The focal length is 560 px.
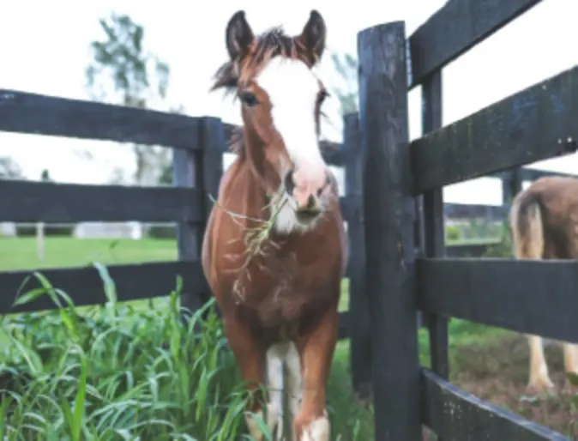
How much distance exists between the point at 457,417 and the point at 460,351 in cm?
257

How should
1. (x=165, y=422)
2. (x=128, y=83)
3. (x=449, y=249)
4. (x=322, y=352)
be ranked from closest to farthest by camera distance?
(x=165, y=422), (x=322, y=352), (x=449, y=249), (x=128, y=83)

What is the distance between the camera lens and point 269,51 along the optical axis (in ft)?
6.83

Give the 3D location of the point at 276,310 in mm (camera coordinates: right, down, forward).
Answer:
(-49, 353, 2223)

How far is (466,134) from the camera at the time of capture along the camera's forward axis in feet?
5.31

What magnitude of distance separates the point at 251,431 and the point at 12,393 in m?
0.90

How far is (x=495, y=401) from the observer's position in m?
3.03

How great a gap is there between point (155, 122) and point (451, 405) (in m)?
2.28

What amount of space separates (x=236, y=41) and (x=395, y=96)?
2.17ft

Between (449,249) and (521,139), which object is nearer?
(521,139)

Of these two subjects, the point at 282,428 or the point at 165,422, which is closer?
the point at 165,422

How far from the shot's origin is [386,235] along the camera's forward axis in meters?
2.06

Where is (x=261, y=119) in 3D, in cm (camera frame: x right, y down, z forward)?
(-10, -36, 202)

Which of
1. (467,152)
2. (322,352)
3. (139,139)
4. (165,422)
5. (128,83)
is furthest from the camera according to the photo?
(128,83)

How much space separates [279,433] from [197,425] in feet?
1.30

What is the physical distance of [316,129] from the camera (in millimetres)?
2064

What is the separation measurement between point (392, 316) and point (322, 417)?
501 millimetres

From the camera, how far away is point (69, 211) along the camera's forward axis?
2885 millimetres

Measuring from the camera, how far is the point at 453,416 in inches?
68.3

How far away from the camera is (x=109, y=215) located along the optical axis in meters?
3.05

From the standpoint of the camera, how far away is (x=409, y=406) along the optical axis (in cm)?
203

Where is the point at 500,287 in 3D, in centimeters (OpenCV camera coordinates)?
(54, 17, 144)
